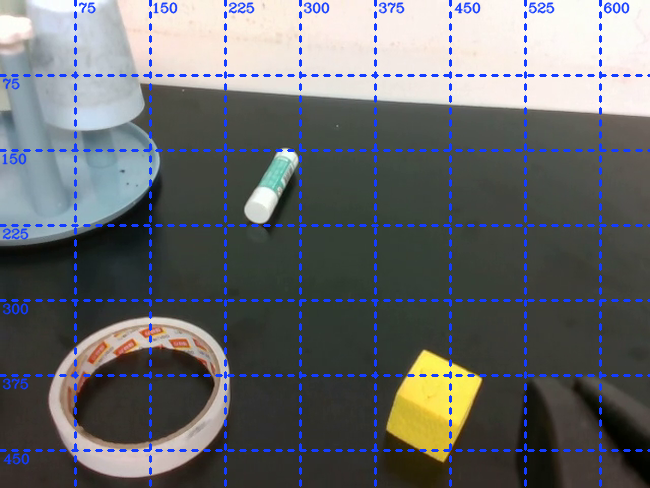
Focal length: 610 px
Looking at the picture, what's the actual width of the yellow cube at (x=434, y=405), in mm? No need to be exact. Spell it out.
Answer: thirty-eight millimetres
